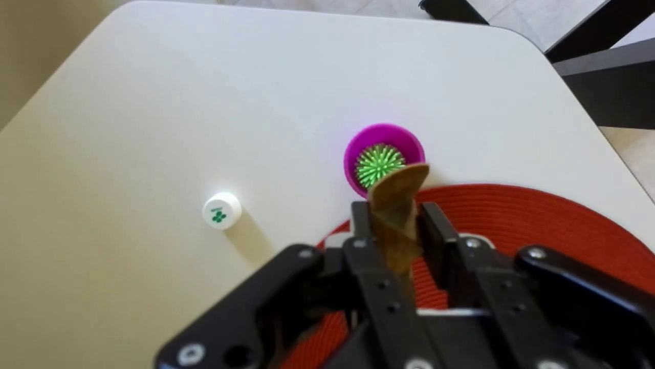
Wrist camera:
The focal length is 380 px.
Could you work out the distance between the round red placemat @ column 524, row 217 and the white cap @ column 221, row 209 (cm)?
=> 24.9 centimeters
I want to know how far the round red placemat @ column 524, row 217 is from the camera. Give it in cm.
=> 30.2 centimeters
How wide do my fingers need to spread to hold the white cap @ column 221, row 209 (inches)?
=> 1.3 inches
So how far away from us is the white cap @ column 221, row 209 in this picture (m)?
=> 0.319 meters
